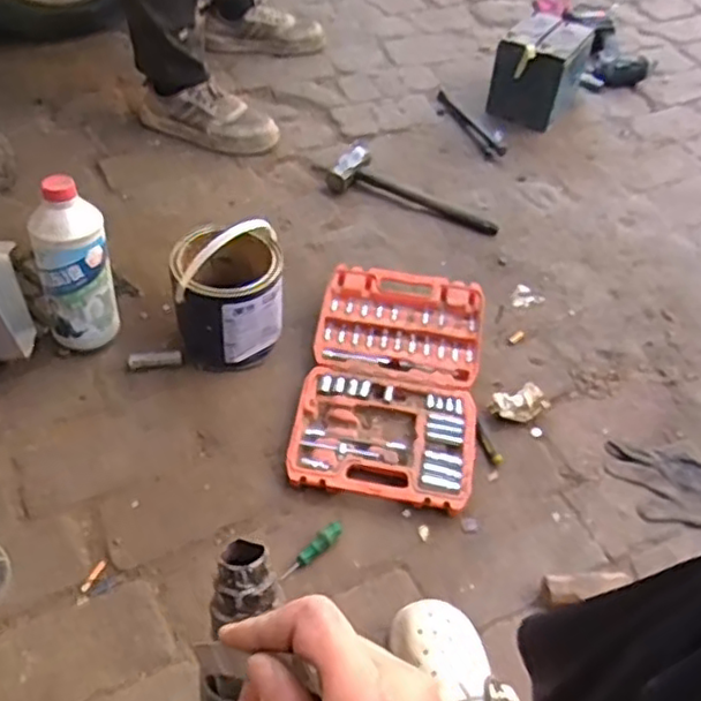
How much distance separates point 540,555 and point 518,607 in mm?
78

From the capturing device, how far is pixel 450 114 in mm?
1612

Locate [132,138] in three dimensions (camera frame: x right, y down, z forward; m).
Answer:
(-0.423, -0.409, 1.431)

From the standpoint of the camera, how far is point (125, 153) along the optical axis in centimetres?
140.1

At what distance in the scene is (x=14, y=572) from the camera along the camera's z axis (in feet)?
2.899

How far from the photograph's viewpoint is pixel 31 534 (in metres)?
0.917

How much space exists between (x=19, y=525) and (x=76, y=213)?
40.4 cm

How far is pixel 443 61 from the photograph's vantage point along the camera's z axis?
69.20 inches

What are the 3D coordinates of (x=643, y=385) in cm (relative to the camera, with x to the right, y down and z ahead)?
(46.2, 5.5, 116.5)

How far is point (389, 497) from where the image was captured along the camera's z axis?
0.981 metres

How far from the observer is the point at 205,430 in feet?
3.389

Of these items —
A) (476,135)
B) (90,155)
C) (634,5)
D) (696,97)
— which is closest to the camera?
(90,155)

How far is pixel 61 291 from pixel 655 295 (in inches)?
38.57

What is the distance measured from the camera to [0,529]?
913mm

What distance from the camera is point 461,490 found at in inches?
38.55

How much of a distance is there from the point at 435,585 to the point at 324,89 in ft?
3.702

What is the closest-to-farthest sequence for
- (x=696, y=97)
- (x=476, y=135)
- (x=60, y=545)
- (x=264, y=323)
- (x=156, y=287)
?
(x=60, y=545) → (x=264, y=323) → (x=156, y=287) → (x=476, y=135) → (x=696, y=97)

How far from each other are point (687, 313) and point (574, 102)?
0.650m

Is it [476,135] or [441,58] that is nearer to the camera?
[476,135]

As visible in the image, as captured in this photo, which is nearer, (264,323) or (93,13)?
(264,323)

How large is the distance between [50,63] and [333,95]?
622 mm

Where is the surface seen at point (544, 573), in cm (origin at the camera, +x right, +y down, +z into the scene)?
(24.6, 28.3, 93.8)

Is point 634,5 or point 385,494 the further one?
point 634,5
